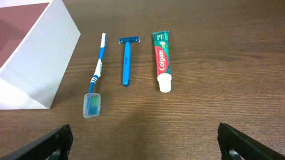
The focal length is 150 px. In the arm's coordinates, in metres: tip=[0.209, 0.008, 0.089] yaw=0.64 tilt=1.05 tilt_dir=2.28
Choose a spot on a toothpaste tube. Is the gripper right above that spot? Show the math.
Toothpaste tube: at (162, 60)
Spot straight below the gripper: (151, 155)
Error right in the image: about 0.023 m
Error up in the image: about 0.136 m
Image right, in the arm's axes = (cos(yaw), sin(yaw)) = (cos(0.64), sin(0.64)) = (0.802, 0.597)
Image up, in the arm's axes = (-sin(yaw), cos(yaw)) = (-0.597, 0.802)
Move = error right * image right + error up * image up = 0.023 * (0.802, 0.597) + 0.136 * (-0.597, 0.802) = (-0.063, 0.123) m
Target = tip + move = (0.209, 0.008) + (-0.063, 0.123) = (0.146, 0.131) m
Length of the move = sqrt((-0.063)^2 + 0.123^2) = 0.138 m
Lined up (within 0.02 m)? 0.138 >= 0.02, so no
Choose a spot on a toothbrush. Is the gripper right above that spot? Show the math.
Toothbrush: at (96, 76)
Spot straight below the gripper: (151, 155)
Error right in the image: about -0.090 m
Error up in the image: about 0.120 m
Image right, in the arm's axes = (cos(yaw), sin(yaw)) = (cos(0.64), sin(0.64)) = (0.802, 0.597)
Image up, in the arm's axes = (-sin(yaw), cos(yaw)) = (-0.597, 0.802)
Move = error right * image right + error up * image up = -0.090 * (0.802, 0.597) + 0.120 * (-0.597, 0.802) = (-0.144, 0.043) m
Target = tip + move = (0.209, 0.008) + (-0.144, 0.043) = (0.065, 0.051) m
Length of the move = sqrt((-0.144)^2 + 0.043^2) = 0.150 m
Lined up (within 0.02 m)? 0.150 >= 0.02, so no
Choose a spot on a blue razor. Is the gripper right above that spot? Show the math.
Blue razor: at (128, 60)
Spot straight below the gripper: (151, 155)
Error right in the image: about -0.036 m
Error up in the image: about 0.149 m
Image right, in the arm's axes = (cos(yaw), sin(yaw)) = (cos(0.64), sin(0.64)) = (0.802, 0.597)
Image up, in the arm's axes = (-sin(yaw), cos(yaw)) = (-0.597, 0.802)
Move = error right * image right + error up * image up = -0.036 * (0.802, 0.597) + 0.149 * (-0.597, 0.802) = (-0.118, 0.098) m
Target = tip + move = (0.209, 0.008) + (-0.118, 0.098) = (0.091, 0.106) m
Length of the move = sqrt((-0.118)^2 + 0.098^2) = 0.153 m
Lined up (within 0.02 m)? 0.153 >= 0.02, so no
